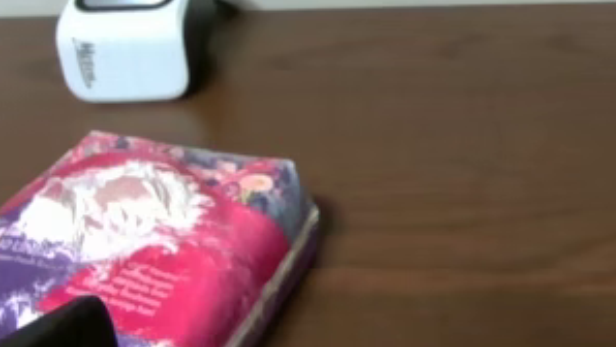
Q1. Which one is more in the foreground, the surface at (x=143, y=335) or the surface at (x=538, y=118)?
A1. The surface at (x=143, y=335).

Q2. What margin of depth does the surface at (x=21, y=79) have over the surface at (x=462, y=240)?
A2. 0.222 meters.

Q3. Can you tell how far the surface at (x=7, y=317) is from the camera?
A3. 0.279 meters.

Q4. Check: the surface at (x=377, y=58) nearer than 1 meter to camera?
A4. Yes.

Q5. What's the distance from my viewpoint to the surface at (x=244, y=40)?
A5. 0.579 meters.

